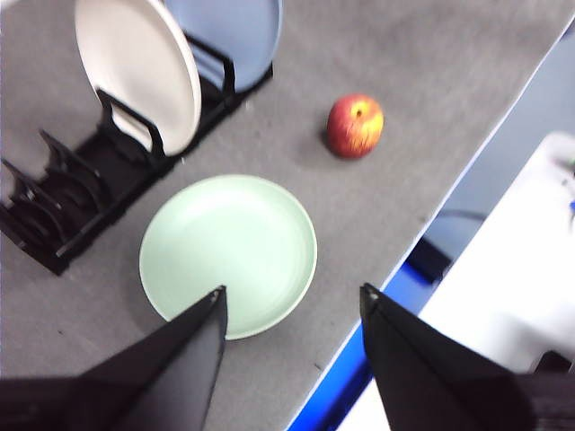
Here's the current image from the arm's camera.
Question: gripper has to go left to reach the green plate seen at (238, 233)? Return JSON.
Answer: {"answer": true}

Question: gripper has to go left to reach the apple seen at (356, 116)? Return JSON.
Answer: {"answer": false}

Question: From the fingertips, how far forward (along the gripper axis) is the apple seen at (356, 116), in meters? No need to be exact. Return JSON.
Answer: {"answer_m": 0.40}

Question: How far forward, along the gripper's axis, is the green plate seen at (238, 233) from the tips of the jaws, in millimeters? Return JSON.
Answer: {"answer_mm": 341}

